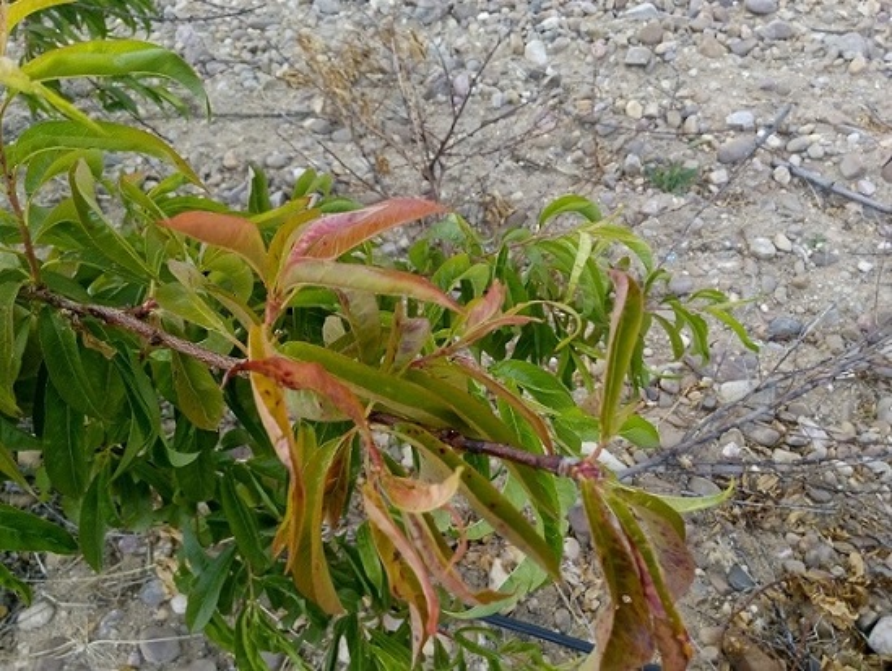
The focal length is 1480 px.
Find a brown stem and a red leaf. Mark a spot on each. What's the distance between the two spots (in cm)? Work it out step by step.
Brown stem: pixel (507, 452), depth ≈ 95.5 cm
Red leaf: pixel (363, 280), depth ≈ 92.3 cm
Difference across the image ≈ 14.3 cm
Depth difference = 95.5 - 92.3 = 3.2 cm
Distance = √(difference across the image² + depth difference²) = √(14.3² + 3.2²) = 14.7 cm
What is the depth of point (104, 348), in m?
1.233
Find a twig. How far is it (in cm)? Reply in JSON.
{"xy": [134, 327], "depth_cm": 112.6}
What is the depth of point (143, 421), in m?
1.337
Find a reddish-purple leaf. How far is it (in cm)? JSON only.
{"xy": [623, 590], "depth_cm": 88.5}
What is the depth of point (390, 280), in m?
0.926
